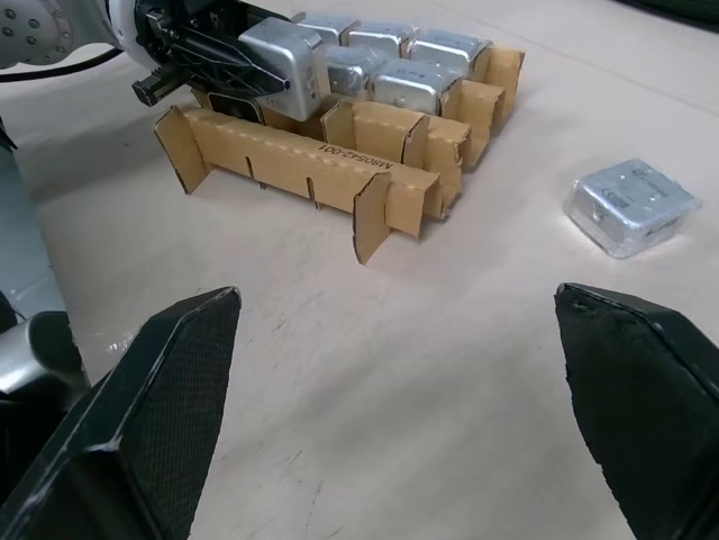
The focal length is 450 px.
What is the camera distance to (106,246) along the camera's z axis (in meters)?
0.267

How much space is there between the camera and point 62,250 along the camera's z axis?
27.1cm

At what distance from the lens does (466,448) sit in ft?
0.566

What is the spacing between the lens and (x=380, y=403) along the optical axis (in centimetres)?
18.8

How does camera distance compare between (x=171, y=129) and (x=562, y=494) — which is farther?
(x=171, y=129)

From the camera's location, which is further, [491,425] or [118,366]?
[491,425]

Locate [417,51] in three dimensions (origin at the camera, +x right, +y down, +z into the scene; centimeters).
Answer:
(4.2, -13.9, 28.6)

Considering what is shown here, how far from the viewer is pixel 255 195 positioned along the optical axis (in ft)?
0.914

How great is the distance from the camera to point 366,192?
208 mm

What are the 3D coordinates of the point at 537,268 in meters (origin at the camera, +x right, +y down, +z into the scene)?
(0.093, 0.001, 0.222)

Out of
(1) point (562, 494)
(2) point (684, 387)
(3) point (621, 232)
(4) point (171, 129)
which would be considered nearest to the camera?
(2) point (684, 387)

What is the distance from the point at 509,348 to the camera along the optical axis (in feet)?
0.646

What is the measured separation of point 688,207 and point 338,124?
0.591ft

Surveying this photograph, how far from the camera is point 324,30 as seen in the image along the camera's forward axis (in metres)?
0.308

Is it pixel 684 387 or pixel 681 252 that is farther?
pixel 681 252

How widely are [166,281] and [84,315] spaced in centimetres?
4.5

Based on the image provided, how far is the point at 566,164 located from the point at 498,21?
19.7 centimetres

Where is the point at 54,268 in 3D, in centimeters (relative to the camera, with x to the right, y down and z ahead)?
(-17.6, 0.1, 26.2)

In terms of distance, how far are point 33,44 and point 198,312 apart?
31.7cm

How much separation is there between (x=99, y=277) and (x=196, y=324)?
210 mm

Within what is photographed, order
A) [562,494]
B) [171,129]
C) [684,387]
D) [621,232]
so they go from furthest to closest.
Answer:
1. [171,129]
2. [621,232]
3. [562,494]
4. [684,387]

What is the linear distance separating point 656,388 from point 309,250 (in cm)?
19.5

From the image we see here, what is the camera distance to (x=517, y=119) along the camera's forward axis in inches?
11.84
